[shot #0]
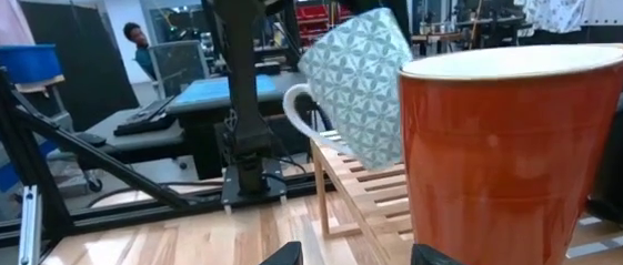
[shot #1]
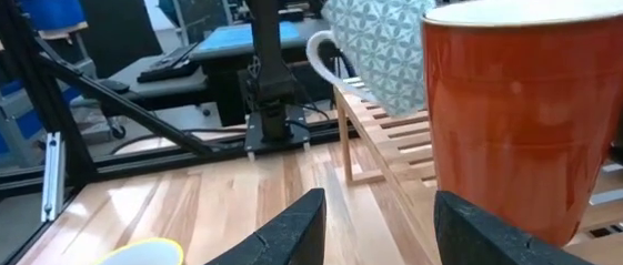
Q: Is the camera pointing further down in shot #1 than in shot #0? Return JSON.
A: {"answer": "yes"}
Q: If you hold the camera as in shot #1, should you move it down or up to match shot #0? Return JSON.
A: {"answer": "up"}
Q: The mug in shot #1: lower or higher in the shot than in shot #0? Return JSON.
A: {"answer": "higher"}
